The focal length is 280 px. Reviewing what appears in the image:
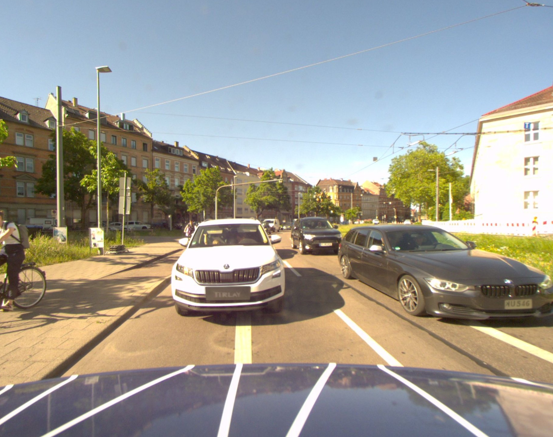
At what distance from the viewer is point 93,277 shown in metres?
7.58

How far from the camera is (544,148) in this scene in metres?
32.0

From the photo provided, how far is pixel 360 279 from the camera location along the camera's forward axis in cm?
626

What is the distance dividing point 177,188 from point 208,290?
59773 millimetres

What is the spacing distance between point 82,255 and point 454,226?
100 feet

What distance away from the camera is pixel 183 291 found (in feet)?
12.5

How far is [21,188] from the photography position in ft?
114

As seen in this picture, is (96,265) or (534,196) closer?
(96,265)

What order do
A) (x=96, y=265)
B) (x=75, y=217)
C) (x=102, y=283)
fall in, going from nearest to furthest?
(x=102, y=283), (x=96, y=265), (x=75, y=217)

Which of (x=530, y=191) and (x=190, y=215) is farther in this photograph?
(x=190, y=215)

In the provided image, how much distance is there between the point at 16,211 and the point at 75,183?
18.1m

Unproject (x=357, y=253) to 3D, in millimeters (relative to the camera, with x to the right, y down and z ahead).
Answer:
(1814, 828, 6676)

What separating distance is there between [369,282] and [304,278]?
2.48 m

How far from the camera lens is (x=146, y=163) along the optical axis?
52438mm

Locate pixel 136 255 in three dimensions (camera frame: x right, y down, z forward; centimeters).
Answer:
(-687, 183, 1253)

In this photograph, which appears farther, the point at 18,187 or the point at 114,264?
the point at 18,187

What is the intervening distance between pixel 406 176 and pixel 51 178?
6237cm

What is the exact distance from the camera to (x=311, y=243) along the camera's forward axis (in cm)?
1168

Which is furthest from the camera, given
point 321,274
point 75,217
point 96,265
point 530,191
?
point 75,217

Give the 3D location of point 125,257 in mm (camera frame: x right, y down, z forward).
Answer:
(-7009, 1814, 11807)

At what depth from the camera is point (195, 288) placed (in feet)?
12.5

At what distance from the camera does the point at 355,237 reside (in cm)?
708

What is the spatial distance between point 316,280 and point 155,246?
1334 cm
